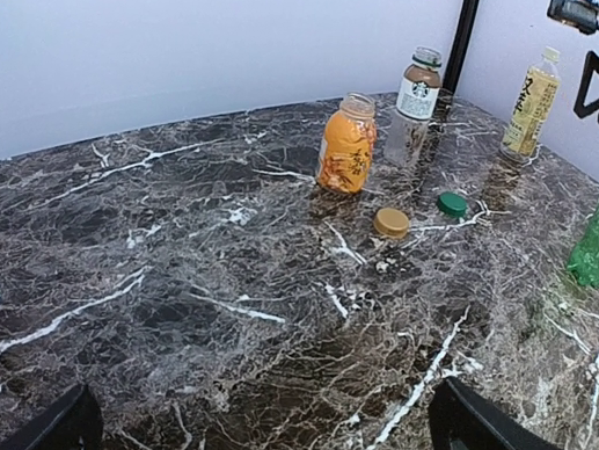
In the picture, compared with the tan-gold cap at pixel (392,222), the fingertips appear lower.
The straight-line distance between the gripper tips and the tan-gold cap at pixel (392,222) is 0.363 meters.
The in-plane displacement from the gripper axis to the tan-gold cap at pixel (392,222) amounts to 0.145 meters right and 0.110 meters down.
